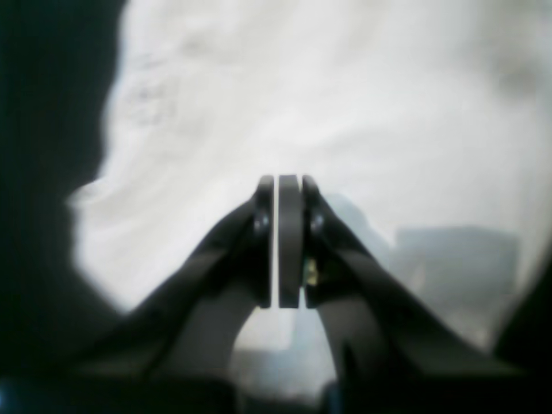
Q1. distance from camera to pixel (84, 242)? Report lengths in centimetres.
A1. Depth: 20.9 centimeters.

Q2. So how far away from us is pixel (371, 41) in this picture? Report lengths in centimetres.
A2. Depth: 13.8 centimeters.

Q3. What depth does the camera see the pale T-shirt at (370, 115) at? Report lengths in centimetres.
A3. About 14.2 centimeters.

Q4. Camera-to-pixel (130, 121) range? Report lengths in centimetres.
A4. It's roughly 18.7 centimeters from the lens.

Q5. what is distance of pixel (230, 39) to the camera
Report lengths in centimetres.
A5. 16.0 centimeters from the camera.

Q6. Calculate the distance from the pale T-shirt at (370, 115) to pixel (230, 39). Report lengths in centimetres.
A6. Approximately 8.1 centimeters.

